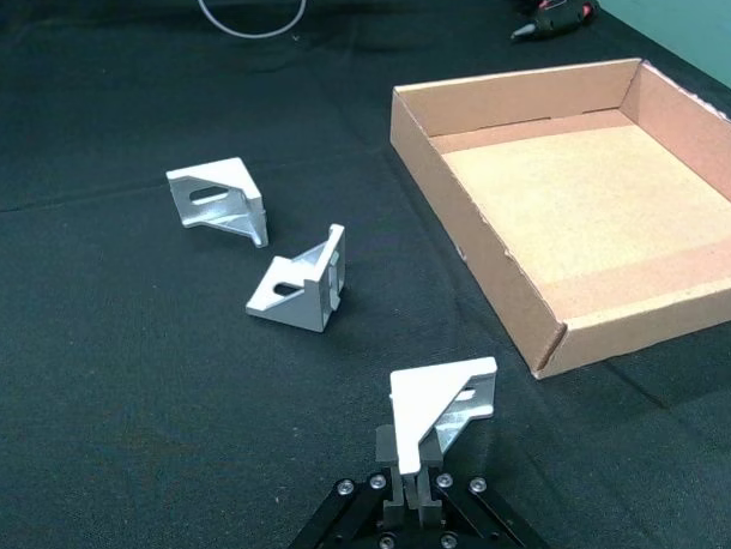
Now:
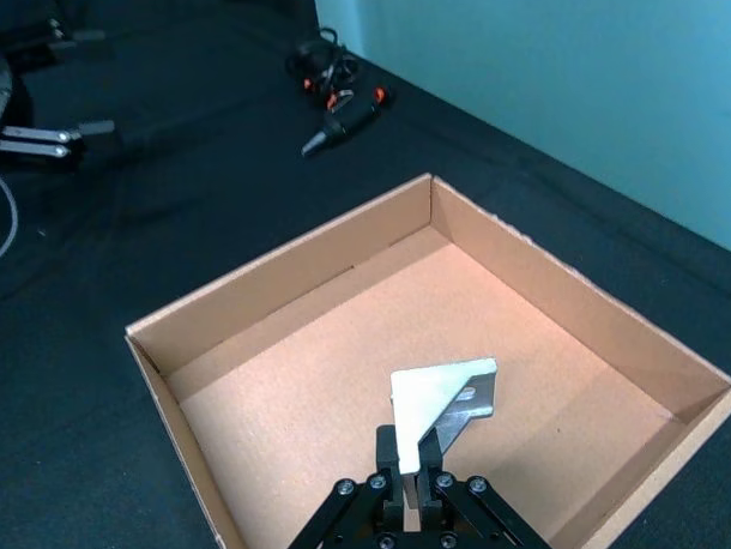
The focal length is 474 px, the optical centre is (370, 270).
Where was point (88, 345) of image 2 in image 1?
[336, 112]
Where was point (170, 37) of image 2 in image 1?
out of view
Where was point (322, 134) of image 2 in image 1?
[532, 26]
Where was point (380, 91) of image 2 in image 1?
[587, 8]
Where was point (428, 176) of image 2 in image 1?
[637, 59]
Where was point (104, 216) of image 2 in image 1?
[343, 40]
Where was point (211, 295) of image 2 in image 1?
[456, 87]
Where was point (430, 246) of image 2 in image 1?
[617, 122]
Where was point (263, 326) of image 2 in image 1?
[475, 134]
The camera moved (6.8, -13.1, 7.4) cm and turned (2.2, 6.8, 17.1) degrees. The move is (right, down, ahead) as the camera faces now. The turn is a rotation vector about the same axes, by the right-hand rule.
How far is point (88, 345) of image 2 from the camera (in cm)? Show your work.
Same point in image 1: (336, 112)
Lens distortion: small
Without the rotation = (336, 112) rotated by (-2.2, -6.8, -17.1) degrees = (237, 154)
Shift in y = 154 − 345 = -191 px
Pixels from centre = 154 − 270 = -116 px
Depth = (focal length × move down − pixels from centre × move ahead) ÷ shift = (474 × (-13.1) − (-116) × 7.4) ÷ (-191) = (-6209.4 − (-858.4)) ÷ (-191) = -5351 ÷ (-191) = 28.0 cm
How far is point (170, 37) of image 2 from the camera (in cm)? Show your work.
Same point in image 1: out of view, so can't triangulate
Depth by eye ≈ 59.3 cm
